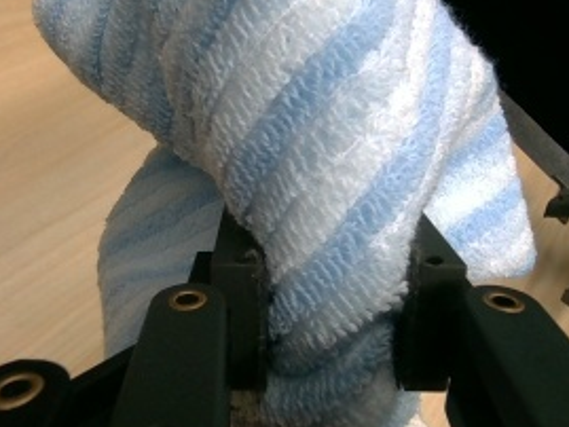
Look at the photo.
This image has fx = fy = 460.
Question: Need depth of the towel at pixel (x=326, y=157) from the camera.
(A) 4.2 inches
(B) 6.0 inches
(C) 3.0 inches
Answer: C

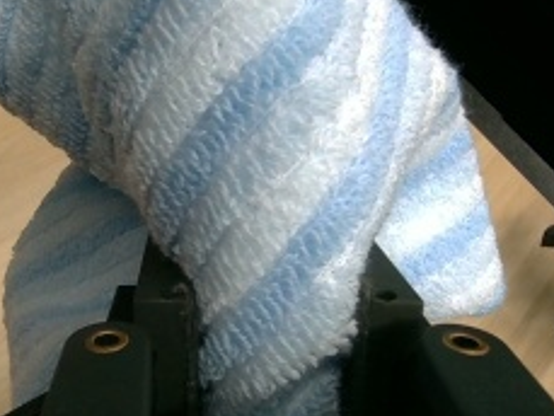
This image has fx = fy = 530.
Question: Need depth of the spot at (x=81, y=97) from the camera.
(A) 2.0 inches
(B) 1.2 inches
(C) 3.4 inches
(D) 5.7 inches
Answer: C

